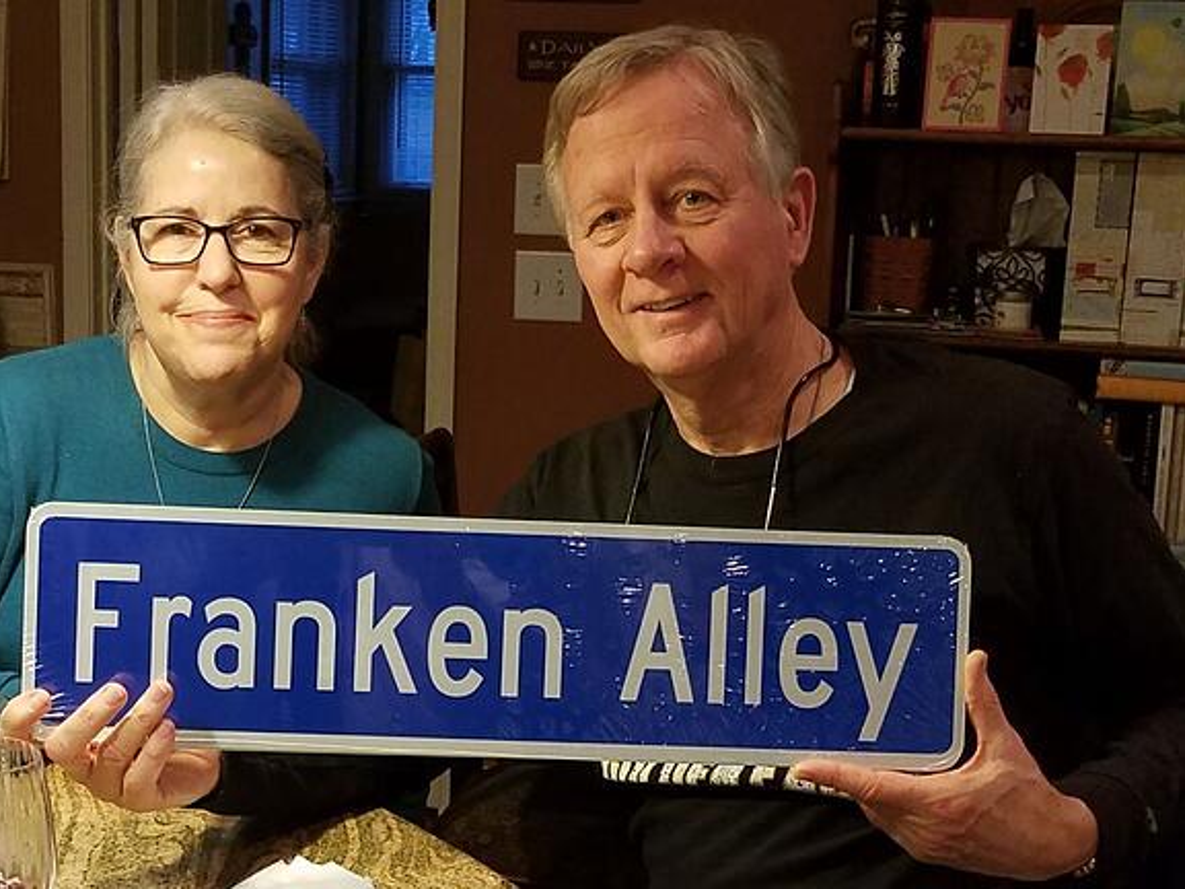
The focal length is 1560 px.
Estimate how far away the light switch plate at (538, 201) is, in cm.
344.3
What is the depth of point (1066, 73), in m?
2.91
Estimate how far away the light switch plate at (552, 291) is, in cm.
347.1
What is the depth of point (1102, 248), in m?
2.99
